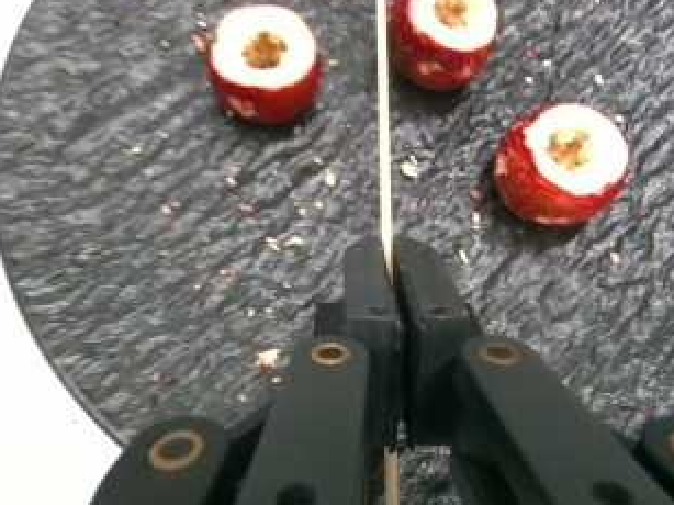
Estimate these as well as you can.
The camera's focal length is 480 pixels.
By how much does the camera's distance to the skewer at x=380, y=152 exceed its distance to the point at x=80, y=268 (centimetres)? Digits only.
2.1

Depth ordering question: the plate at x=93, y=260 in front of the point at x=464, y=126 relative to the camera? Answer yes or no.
Yes.

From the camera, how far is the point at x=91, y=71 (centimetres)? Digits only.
12.6

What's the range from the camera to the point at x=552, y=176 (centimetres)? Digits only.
11.3

